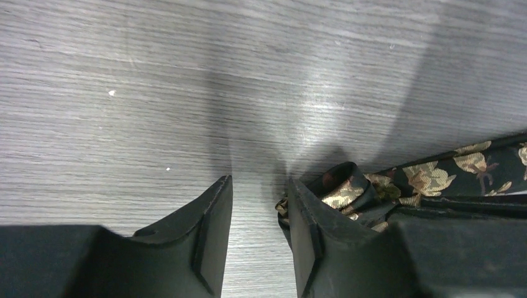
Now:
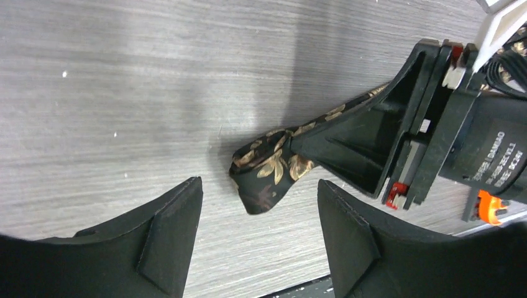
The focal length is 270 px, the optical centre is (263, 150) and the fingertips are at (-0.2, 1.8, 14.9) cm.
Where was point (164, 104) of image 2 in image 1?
[234, 137]
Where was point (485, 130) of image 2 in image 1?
out of view
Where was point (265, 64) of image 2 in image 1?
[389, 95]
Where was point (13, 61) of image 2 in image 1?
[50, 72]
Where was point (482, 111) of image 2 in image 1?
out of view
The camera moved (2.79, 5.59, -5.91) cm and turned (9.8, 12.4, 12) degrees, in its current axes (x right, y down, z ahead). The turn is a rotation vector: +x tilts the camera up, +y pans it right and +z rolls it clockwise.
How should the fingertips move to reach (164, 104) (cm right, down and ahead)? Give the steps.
Same point in image 1: (234, 137)
Lens distortion: small
With the camera's turn undone = (234, 137) rotated by (-9.8, -12.4, -12) degrees = (175, 197)
Shift in y = 197 - 104 = 93 px
Pixels from centre = 197 - 150 = 47 px
Depth = (focal length * move down - pixels from centre * move ahead) / shift = (270 * 5.59 - 47 * (-5.91)) / 93 = (1509.3 - (-277.77)) / 93 = 1787.07 / 93 = 19.2 cm
Right of the camera = (x - centre x) * depth / focal length = (164 - 263) * 19.2 / 270 = -7.0 cm
Down from the camera = (y - centre y) * depth / focal length = (104 - 150) * 19.2 / 270 = -3.3 cm
Offset = (right, down, depth) - fingertips = (-7.0, -3.3, 19.2) - (-0.2, 1.8, 14.9) = (-6.8, -5.1, 4.3) cm
Between the fingers? no
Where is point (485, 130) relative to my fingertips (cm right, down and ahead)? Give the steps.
Same point in image 1: out of view, so can't triangulate
Depth: about 14.4 cm
Right of the camera: about 12.1 cm
Down from the camera: about -1.1 cm
Offset = (right, down, depth) - fingertips = (12.1, -1.1, 14.4) - (-0.2, 1.8, 14.9) = (12.3, -2.9, -0.5) cm
Between the fingers? no
